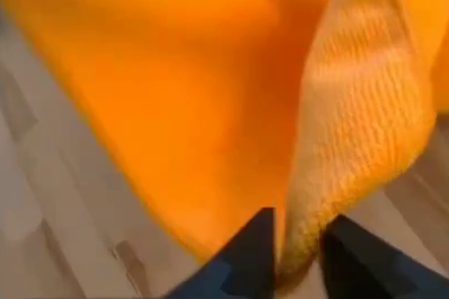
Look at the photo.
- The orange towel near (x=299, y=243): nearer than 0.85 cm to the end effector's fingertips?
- no
